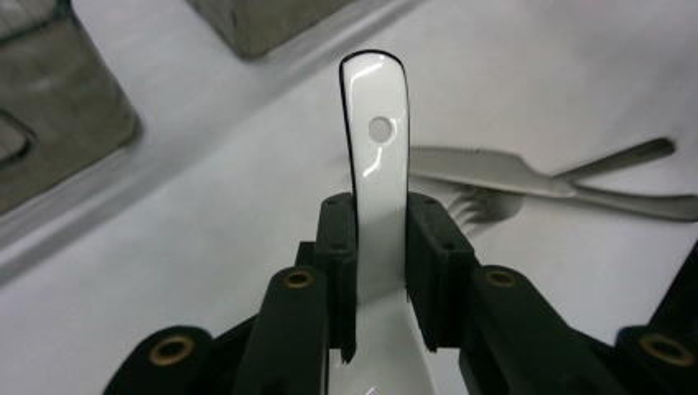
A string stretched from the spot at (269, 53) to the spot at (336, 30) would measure 44 millimeters.
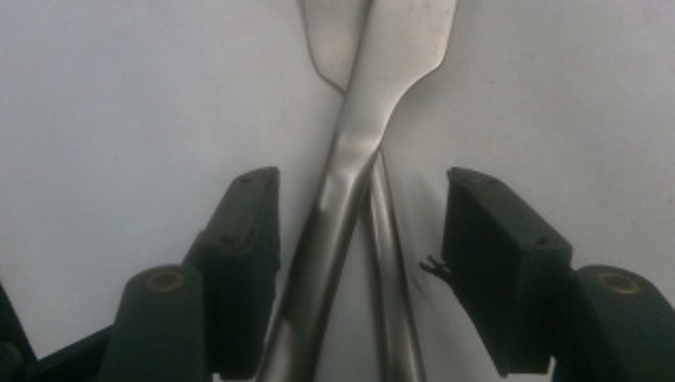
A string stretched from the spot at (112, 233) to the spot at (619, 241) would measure 128 millimeters.
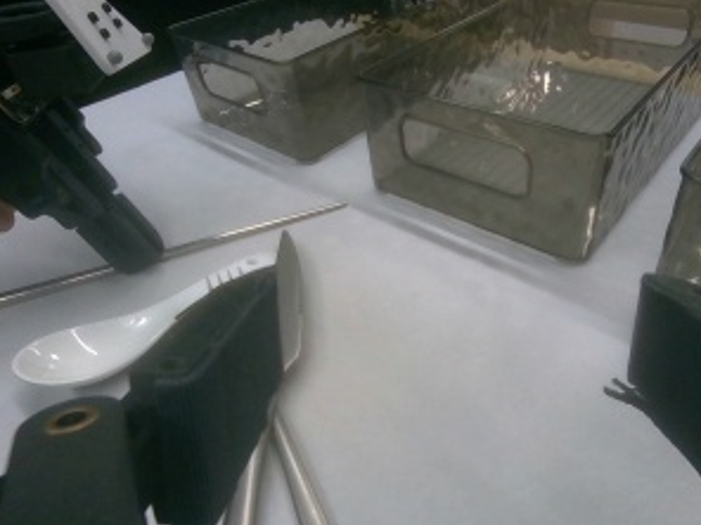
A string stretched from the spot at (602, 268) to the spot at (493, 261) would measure 58 millimeters.
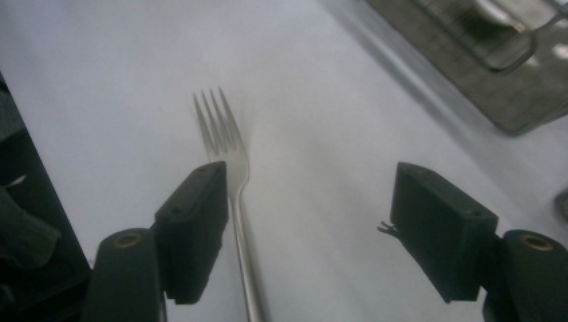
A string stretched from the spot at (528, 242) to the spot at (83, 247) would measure 222 millimeters.
